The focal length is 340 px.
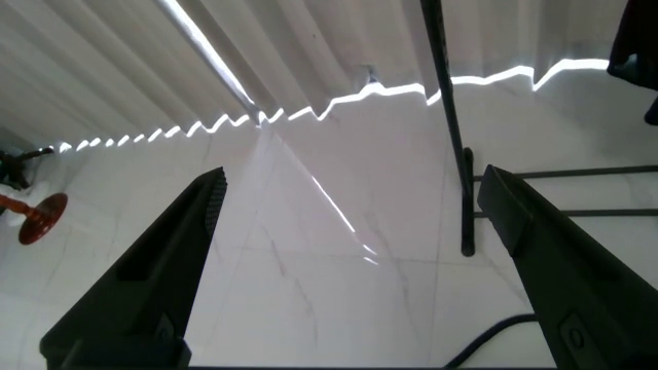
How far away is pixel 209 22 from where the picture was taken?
4.449 feet

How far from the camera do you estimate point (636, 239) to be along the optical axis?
2.884 ft

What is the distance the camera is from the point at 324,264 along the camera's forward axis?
1.21 meters

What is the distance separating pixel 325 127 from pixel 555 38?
949 millimetres

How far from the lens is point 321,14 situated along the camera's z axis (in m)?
1.36

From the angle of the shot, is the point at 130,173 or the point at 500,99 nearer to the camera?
the point at 500,99

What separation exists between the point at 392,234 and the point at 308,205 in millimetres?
385

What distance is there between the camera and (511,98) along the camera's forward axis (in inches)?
49.74

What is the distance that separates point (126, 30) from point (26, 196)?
1875 mm

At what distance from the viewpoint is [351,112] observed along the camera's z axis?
5.153ft

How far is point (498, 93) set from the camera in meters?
1.30

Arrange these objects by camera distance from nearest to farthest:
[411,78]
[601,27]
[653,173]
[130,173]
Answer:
[653,173] < [601,27] < [411,78] < [130,173]

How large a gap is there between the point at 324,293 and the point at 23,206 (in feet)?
7.26

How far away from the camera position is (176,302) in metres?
0.16

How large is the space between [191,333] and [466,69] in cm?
151.8

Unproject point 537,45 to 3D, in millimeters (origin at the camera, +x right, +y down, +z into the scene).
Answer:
(753, -510, 1184)

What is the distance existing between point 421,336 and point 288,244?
594 mm

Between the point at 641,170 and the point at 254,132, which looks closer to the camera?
the point at 641,170

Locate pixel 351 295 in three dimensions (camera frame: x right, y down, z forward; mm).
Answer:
(79, 360, 1110)

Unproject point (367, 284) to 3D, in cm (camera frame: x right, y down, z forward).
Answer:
(13.3, 32.2, 110.9)

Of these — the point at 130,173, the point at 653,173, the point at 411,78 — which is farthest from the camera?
the point at 130,173

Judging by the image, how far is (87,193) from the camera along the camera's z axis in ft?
7.01
